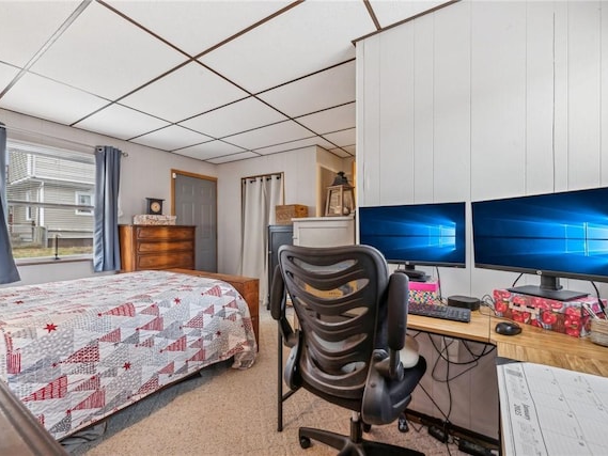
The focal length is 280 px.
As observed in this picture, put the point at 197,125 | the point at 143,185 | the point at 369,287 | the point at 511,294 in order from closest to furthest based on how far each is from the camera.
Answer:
the point at 369,287 → the point at 511,294 → the point at 197,125 → the point at 143,185

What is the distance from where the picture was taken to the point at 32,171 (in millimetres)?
3157

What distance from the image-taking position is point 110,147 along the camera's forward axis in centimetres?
358

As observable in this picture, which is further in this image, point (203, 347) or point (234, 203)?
point (234, 203)

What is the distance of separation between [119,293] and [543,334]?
2.47m

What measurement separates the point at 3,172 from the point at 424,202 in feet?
12.8

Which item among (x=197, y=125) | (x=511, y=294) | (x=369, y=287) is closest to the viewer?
(x=369, y=287)

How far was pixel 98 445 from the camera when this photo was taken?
60.5 inches

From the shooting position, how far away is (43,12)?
159 centimetres

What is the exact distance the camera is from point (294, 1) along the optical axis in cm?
156

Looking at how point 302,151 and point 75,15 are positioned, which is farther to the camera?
point 302,151

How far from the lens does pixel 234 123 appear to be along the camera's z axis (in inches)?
129

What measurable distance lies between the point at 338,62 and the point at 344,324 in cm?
192

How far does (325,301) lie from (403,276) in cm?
33

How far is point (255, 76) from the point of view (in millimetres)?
2282

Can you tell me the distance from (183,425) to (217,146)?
346 cm

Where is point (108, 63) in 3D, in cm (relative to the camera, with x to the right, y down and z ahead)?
(-144, -121, 208)

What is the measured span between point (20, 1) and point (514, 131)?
2.72 m

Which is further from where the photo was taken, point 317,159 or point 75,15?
point 317,159

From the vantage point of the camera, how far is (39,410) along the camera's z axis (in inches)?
53.7

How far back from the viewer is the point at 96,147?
3.52 metres

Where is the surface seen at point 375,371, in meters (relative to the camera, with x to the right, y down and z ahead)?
(0.28, 0.56, 1.11)

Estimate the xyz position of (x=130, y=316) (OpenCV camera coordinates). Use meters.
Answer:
(-1.09, 0.56, 1.78)
